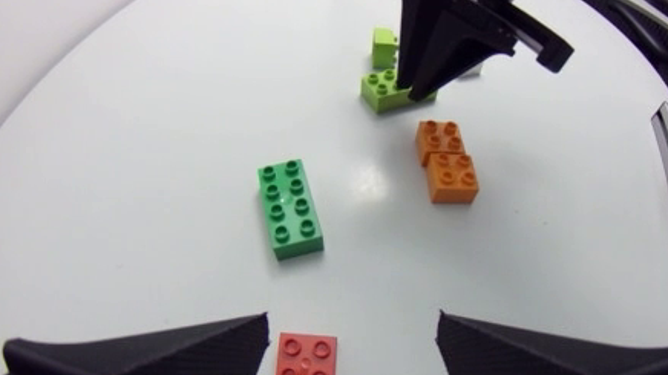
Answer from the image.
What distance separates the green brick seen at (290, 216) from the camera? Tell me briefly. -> About 21.5 centimeters.
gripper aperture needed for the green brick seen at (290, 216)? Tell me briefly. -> About 3.1 centimeters across.
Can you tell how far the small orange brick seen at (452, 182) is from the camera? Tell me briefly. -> Roughly 22.9 centimeters from the viewpoint.
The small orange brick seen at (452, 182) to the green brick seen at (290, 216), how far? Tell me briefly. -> That's roughly 11.1 centimeters.
